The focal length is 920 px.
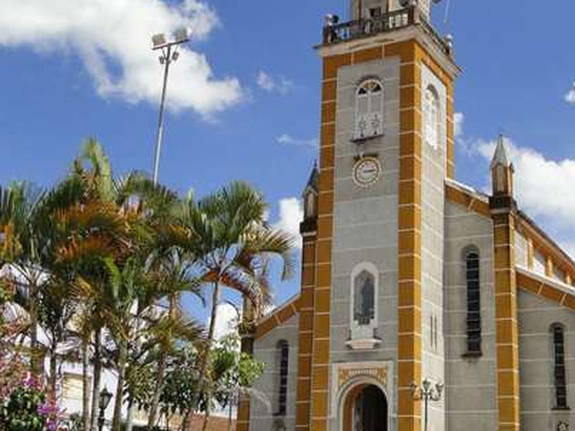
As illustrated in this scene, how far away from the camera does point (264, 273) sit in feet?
71.8

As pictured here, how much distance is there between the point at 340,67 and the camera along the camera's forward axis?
3646 cm

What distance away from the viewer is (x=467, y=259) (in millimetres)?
34701

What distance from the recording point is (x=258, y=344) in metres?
37.1

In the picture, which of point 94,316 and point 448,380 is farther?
point 448,380

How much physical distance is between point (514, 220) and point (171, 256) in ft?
57.0

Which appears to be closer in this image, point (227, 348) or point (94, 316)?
point (94, 316)

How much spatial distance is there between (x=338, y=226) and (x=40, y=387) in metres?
19.9

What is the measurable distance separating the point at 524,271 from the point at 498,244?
1341mm

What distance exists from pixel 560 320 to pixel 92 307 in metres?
19.5

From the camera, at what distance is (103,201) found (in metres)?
20.4

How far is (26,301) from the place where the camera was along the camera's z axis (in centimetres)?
2039

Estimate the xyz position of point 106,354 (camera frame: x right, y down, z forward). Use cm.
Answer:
(-418, 320, 2157)

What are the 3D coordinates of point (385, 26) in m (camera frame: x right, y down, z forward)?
(3.85, -7.39, 35.83)

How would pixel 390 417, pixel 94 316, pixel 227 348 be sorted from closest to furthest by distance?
pixel 94 316 < pixel 227 348 < pixel 390 417

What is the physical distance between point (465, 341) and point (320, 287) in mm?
5658

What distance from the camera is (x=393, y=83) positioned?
35104mm

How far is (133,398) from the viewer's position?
2273 centimetres

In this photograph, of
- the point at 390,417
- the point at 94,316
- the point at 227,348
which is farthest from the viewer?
the point at 390,417

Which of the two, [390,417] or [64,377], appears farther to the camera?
[390,417]

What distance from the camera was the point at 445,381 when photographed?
33.4 meters

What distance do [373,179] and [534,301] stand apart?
736 cm

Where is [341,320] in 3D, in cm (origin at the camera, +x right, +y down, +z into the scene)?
(197, 379, 3363)
